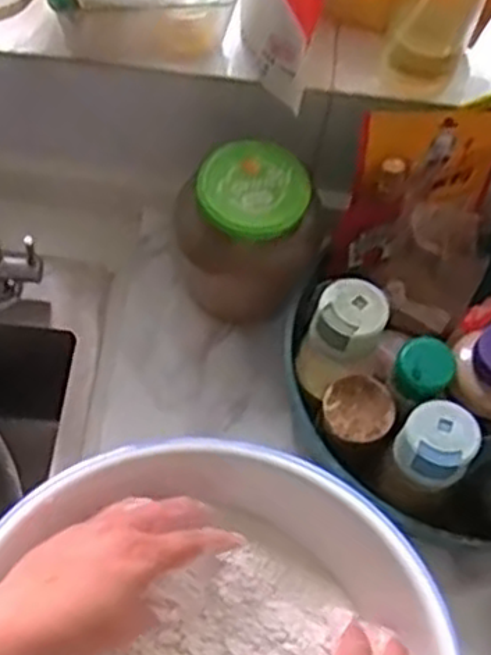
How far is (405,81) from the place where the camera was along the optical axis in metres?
0.688

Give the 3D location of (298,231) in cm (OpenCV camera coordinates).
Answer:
(4.0, -7.3, 71.0)

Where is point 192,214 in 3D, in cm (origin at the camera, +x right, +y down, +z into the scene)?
(-4.2, -8.6, 70.4)

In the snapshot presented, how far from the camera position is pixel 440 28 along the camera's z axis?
65.7 cm

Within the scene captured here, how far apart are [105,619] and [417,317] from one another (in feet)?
1.114

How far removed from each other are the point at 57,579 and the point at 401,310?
0.340 meters

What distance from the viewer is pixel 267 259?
72.0 cm

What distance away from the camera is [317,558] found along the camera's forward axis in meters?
0.642

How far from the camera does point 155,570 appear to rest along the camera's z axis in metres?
0.521

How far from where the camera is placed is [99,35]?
26.45 inches

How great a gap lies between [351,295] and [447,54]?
0.630 ft

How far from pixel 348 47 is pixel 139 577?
17.02 inches

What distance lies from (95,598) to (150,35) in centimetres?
40.8

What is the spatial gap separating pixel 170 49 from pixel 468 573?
46.0 centimetres

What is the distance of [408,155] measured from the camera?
652mm

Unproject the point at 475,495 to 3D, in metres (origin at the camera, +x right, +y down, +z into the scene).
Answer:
(0.158, 0.118, 0.616)

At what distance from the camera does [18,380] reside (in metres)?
0.854

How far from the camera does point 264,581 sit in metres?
0.620
